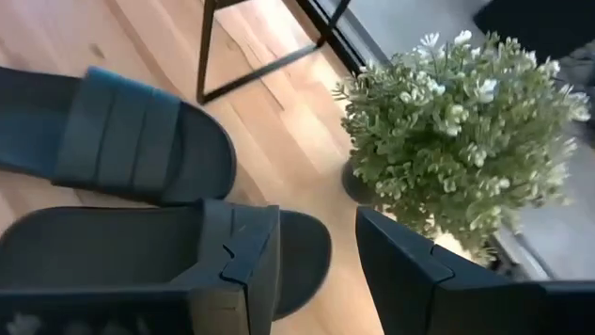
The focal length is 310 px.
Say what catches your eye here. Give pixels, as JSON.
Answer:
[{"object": "plant", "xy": [468, 139]}]

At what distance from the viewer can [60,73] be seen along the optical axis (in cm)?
29.4

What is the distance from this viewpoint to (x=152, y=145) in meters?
0.26

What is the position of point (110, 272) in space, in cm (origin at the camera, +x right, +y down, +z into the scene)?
(-14.9, 8.4, 24.2)

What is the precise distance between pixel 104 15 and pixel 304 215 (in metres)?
0.31

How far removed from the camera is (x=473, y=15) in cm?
247.9

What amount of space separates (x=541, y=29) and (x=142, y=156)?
9.151ft

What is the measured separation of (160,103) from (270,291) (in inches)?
9.46

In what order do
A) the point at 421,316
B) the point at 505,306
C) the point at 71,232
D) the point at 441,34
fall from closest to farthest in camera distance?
the point at 505,306, the point at 421,316, the point at 71,232, the point at 441,34

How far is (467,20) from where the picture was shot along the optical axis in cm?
242.8

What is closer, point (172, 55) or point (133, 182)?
point (133, 182)

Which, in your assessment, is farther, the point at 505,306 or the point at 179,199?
the point at 179,199

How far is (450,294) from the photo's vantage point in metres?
0.06

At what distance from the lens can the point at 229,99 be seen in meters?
0.35

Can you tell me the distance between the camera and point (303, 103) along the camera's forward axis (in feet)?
1.28

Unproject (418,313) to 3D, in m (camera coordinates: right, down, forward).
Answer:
(0.027, 0.032, 0.067)

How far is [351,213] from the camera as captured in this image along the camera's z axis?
1.195 feet

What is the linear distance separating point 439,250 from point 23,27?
408 millimetres
